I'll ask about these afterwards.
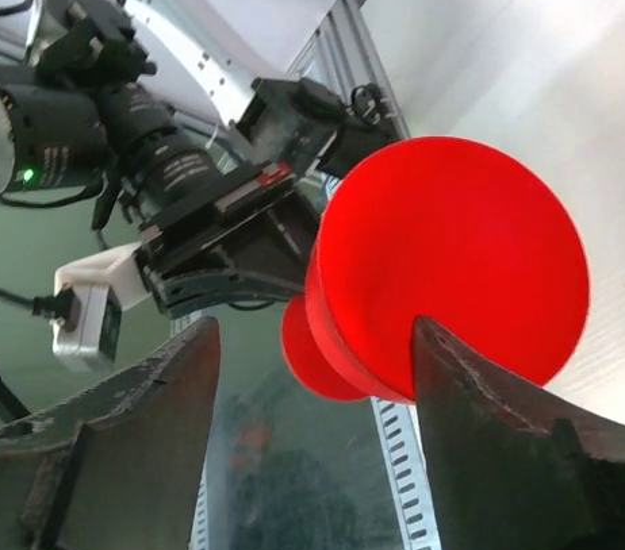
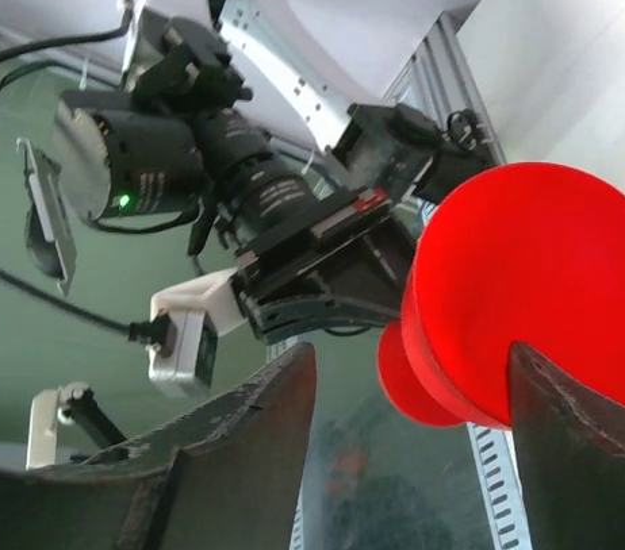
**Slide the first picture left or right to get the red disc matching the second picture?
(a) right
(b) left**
a

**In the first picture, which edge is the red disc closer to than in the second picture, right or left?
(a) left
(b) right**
a

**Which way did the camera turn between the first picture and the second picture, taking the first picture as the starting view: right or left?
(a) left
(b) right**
a

